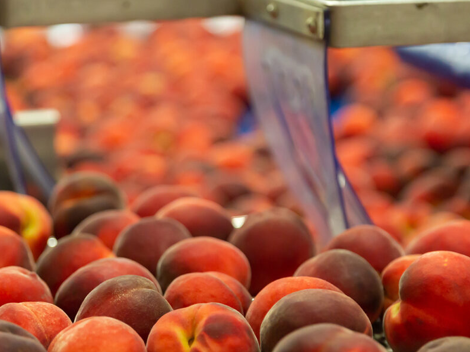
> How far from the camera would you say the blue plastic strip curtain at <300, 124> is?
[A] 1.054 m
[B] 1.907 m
[A] 1.054 m
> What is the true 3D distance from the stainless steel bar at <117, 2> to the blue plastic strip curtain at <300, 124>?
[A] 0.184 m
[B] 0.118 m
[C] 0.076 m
[A] 0.184 m
